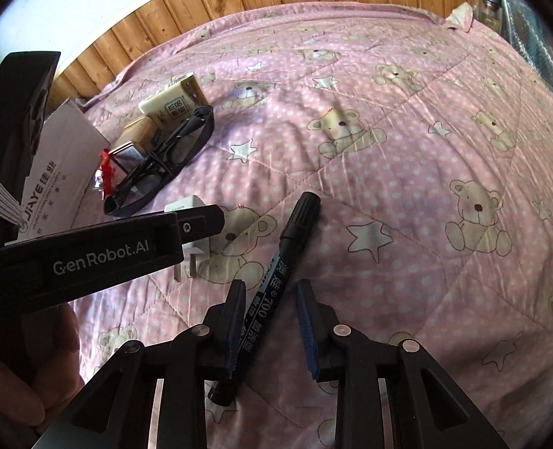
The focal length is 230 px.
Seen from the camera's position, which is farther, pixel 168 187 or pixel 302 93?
pixel 302 93

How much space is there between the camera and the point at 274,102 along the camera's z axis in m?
0.218

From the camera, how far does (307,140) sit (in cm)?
17.9

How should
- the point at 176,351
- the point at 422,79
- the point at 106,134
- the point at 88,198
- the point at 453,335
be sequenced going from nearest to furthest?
the point at 176,351 → the point at 453,335 → the point at 422,79 → the point at 88,198 → the point at 106,134

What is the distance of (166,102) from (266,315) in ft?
0.797

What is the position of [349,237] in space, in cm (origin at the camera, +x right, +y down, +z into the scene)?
(4.4, 0.8, 13.2)

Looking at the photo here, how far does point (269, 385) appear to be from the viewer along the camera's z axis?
0.102 meters

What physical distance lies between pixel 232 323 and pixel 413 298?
95 millimetres

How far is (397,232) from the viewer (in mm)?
126

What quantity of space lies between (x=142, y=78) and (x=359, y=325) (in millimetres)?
669

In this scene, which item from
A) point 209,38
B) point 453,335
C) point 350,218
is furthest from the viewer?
point 209,38

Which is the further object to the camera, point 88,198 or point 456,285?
point 88,198

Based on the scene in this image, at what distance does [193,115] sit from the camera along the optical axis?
0.656 ft

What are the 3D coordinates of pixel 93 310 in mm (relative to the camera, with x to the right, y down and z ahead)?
(-169, 79, 152)

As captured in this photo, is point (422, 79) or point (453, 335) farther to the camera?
point (422, 79)

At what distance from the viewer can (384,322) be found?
0.342 ft

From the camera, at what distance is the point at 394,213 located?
0.132 metres

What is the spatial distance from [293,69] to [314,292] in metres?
0.269

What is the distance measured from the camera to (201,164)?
0.648 feet

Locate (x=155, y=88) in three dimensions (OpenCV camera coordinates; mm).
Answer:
(-241, -275, 359)

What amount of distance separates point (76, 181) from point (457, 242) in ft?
1.405

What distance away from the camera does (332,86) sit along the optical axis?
8.33 inches

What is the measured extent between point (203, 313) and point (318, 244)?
0.083m
